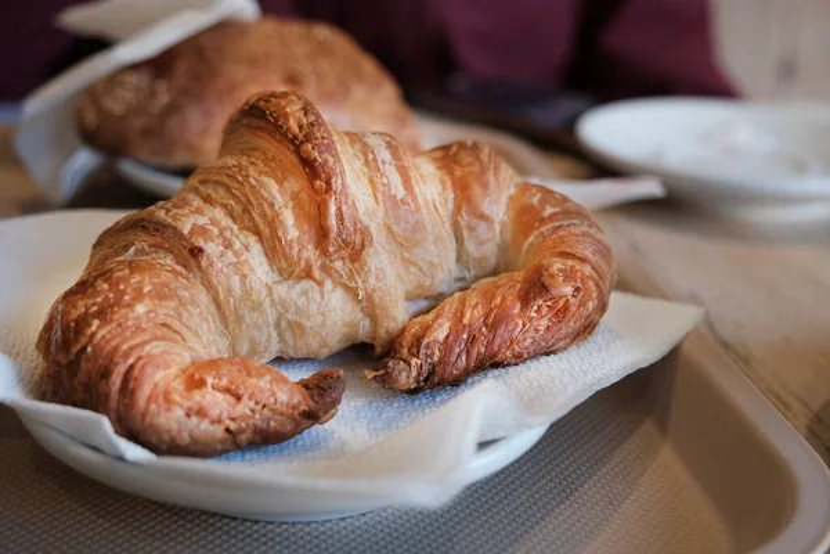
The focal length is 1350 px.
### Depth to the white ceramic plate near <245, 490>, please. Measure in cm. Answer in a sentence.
The white ceramic plate near <245, 490> has a depth from the camera of 29.6 centimeters.

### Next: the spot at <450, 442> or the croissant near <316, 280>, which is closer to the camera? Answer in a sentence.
Between the spot at <450, 442> and the croissant near <316, 280>, the one closer to the camera is the spot at <450, 442>.

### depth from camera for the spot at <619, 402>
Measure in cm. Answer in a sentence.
The camera sees the spot at <619, 402> at a depth of 38.8 centimeters.

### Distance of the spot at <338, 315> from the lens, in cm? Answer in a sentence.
The camera sees the spot at <338, 315> at a depth of 35.4 centimeters.

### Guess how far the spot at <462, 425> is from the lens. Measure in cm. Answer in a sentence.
In this image, the depth of the spot at <462, 425> is roughly 30.1 centimeters.

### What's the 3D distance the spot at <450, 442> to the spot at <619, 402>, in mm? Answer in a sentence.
Taking depth into account, the spot at <450, 442> and the spot at <619, 402> are 104 millimeters apart.

